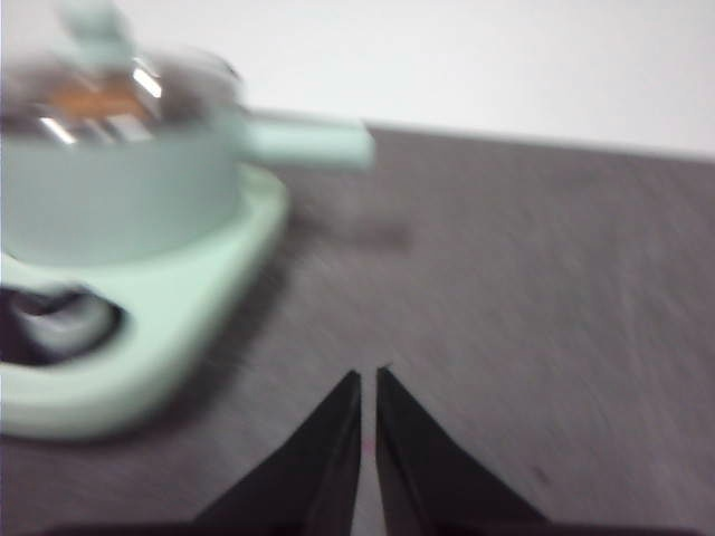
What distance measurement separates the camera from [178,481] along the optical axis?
242 millimetres

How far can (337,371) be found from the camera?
1.015 feet

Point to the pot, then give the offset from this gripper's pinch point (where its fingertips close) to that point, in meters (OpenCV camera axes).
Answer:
(113, 178), offset (-0.131, -0.075, 0.136)

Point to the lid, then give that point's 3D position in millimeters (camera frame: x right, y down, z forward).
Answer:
[105,95], at (-149, -98, 290)

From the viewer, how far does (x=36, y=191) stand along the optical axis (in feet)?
0.844

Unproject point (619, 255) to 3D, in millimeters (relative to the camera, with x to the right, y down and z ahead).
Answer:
(222, -10, 445)

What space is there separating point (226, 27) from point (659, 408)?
666 mm

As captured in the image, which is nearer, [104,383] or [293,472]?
[293,472]

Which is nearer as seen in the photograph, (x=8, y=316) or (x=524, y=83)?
(x=8, y=316)

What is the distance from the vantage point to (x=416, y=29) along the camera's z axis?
648 millimetres

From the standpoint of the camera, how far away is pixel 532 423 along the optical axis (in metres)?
0.285

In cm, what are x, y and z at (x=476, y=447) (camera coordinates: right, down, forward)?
(5.9, 9.7, 27.0)

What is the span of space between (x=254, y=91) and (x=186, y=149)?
483 mm

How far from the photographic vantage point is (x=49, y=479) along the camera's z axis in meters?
0.237

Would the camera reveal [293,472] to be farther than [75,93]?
No

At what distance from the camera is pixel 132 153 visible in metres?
0.257

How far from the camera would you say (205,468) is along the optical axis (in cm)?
24.9

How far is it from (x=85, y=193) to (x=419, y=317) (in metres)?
0.219

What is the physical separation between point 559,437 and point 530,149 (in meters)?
0.463
